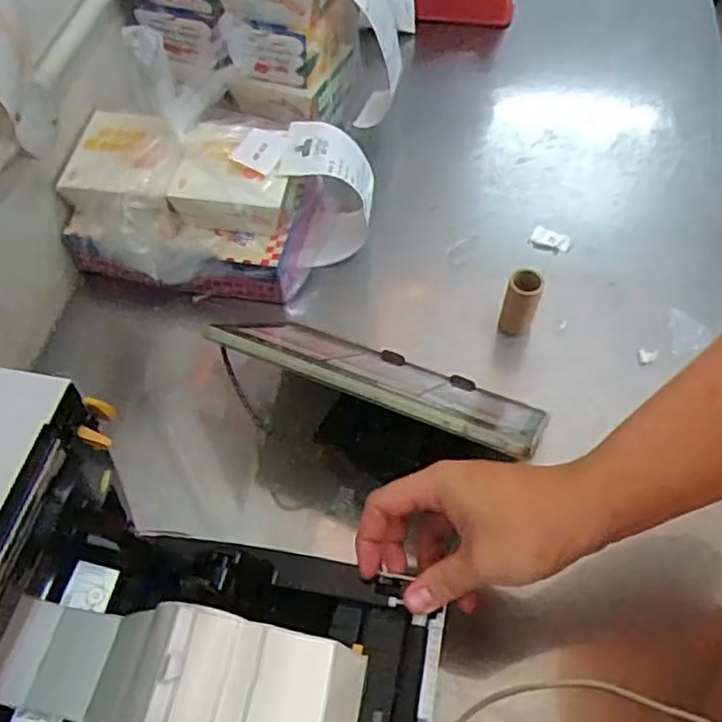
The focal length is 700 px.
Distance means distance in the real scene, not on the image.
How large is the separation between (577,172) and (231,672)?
655mm

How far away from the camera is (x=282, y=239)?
67.9 centimetres

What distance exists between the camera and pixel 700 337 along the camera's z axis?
2.161ft

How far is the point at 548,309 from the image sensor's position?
2.257 ft

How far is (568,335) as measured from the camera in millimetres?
672

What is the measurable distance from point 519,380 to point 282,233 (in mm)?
266

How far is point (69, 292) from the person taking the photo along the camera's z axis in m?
0.712

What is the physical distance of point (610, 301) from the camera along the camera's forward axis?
2.271ft

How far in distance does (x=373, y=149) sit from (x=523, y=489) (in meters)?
0.523

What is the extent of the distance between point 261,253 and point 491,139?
1.149 ft

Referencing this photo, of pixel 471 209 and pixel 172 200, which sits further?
pixel 471 209

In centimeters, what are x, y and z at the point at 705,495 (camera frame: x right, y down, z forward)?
(19.2, 7.5, 39.1)

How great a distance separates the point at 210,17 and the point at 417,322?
381 millimetres

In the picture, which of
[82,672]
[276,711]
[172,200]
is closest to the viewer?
[276,711]

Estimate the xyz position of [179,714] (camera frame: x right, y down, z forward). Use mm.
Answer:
(-96, 187, 371)

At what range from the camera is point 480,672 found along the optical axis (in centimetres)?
62.9

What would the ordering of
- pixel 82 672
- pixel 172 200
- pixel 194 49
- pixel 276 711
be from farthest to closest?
pixel 194 49, pixel 172 200, pixel 82 672, pixel 276 711

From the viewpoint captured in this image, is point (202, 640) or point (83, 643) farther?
point (83, 643)

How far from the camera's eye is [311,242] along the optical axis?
754 mm

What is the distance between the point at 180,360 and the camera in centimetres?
76.4

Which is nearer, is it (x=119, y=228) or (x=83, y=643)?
(x=83, y=643)

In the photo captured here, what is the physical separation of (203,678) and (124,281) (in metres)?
0.450

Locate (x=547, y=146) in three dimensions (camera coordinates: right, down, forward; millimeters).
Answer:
(221, -254, 830)
